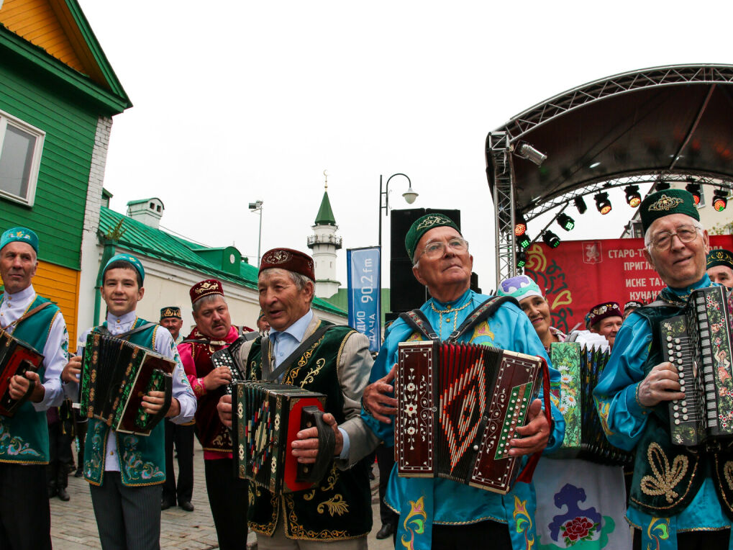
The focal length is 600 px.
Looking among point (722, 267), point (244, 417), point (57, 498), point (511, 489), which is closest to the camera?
point (511, 489)

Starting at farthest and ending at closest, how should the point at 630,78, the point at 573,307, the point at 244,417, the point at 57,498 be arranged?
1. the point at 573,307
2. the point at 630,78
3. the point at 57,498
4. the point at 244,417

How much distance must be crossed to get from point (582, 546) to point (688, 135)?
9.73 meters

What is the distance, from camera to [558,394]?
2.79 meters

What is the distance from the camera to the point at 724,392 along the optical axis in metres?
2.05

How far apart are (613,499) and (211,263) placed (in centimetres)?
1874

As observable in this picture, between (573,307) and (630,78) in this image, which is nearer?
(630,78)

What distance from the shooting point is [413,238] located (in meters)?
2.87

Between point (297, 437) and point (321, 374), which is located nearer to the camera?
point (297, 437)

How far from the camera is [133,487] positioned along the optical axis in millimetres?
3409

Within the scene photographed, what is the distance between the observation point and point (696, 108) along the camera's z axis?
10.3 metres

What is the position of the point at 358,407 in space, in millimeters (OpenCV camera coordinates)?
(-35, 618, 2808)

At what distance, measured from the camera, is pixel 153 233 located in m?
18.8

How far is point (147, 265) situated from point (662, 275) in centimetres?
1447

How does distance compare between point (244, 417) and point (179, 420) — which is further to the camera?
point (179, 420)

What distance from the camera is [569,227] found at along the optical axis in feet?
39.6

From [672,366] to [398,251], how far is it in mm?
8043

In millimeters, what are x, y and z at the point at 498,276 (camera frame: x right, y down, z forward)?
(2341, 32, 10597)

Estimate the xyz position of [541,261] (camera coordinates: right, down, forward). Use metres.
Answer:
(3.53, -0.27, 12.00)

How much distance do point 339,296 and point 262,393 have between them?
5355 centimetres

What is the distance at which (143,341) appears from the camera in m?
3.69

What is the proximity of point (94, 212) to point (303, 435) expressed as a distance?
11251mm

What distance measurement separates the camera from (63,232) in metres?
11.5
